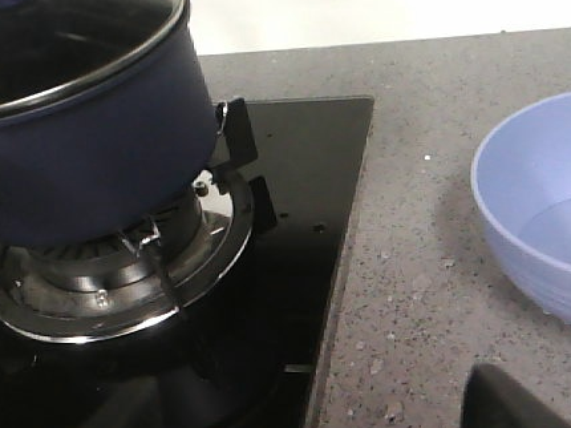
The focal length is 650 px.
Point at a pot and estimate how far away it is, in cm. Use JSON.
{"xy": [53, 114], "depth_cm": 28.8}
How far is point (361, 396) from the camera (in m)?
0.323
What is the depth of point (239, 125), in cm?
44.1
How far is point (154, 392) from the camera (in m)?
0.113
